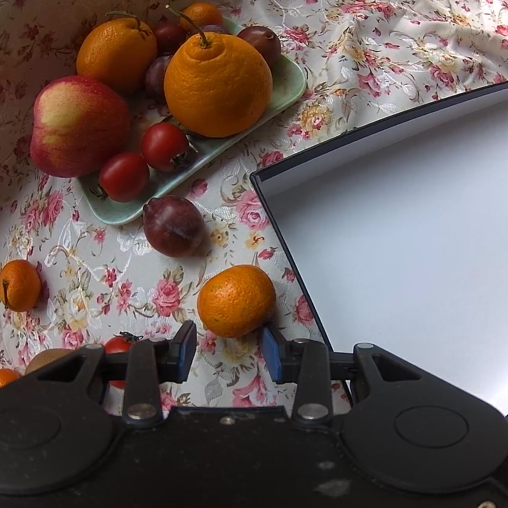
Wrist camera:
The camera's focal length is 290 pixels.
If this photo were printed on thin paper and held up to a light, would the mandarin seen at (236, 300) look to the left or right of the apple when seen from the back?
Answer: left
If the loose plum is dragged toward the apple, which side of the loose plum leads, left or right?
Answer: left
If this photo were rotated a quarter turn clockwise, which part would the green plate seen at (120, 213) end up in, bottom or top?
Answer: top
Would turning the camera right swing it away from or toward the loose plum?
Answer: away from
